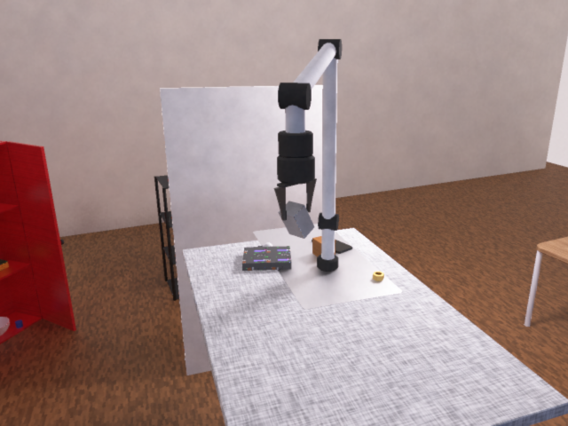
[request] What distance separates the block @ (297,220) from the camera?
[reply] ~98 cm
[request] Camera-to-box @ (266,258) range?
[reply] ~151 cm
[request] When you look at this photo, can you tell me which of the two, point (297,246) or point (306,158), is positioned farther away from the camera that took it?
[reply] point (297,246)
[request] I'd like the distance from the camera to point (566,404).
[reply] ~90 cm
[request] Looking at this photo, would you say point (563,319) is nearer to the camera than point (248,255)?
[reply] nope
